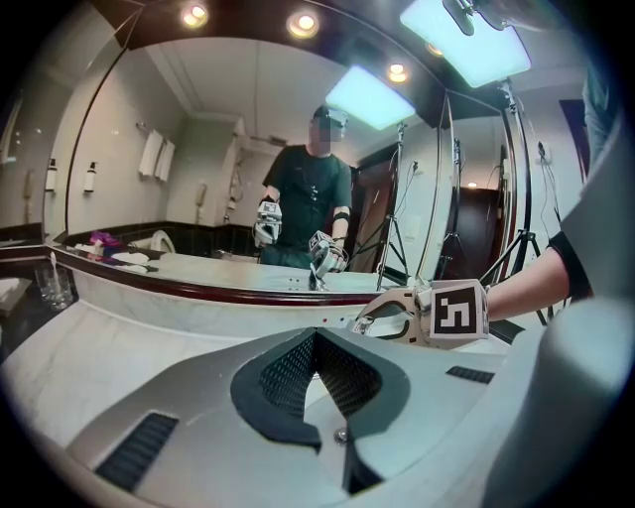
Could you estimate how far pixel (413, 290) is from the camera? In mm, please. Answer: 206 mm
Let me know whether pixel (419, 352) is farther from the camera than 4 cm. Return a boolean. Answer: true
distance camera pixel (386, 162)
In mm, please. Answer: 1552 mm
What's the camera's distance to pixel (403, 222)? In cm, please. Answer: 101.0 cm
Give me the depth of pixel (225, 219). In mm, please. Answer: 1870 mm
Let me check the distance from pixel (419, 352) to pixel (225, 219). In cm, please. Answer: 227.1 cm
